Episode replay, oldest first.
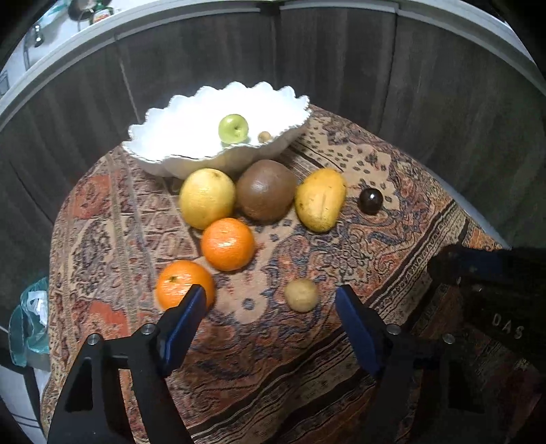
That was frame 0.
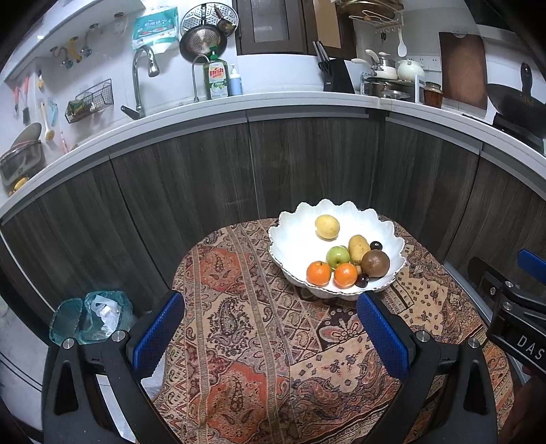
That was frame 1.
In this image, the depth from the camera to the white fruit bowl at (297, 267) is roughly 418 millimetres.
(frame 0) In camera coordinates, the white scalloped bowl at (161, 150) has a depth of 284 millimetres.
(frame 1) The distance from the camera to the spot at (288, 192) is 651 millimetres.
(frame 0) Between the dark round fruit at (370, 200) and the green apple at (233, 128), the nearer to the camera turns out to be the dark round fruit.
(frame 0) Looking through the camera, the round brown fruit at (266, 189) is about 189 millimetres away.
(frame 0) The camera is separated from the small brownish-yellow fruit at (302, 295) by 145 millimetres.
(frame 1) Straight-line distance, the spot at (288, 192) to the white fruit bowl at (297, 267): 304 millimetres.
